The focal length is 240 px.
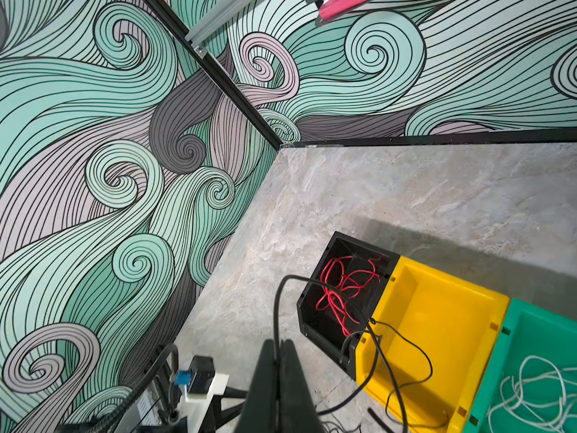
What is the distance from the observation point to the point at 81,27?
0.50 metres

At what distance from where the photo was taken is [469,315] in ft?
1.14

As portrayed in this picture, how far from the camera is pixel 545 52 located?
344 millimetres

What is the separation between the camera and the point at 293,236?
616 mm

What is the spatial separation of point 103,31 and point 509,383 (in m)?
0.91

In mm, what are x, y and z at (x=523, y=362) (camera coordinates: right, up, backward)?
(265, -155, -290)

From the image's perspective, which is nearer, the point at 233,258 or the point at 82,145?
the point at 82,145

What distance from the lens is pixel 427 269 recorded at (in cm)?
33.3

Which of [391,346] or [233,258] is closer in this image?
[391,346]

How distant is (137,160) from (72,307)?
0.38 m

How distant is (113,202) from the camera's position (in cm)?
59.5

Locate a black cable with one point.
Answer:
(276,307)

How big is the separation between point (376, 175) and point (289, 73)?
0.32m

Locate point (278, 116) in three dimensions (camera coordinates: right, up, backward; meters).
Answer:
(-0.031, 0.298, -0.766)

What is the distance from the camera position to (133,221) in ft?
2.08

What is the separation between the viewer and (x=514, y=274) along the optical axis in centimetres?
34.3

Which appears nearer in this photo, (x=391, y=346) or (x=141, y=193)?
(x=391, y=346)

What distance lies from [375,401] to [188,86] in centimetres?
78.4
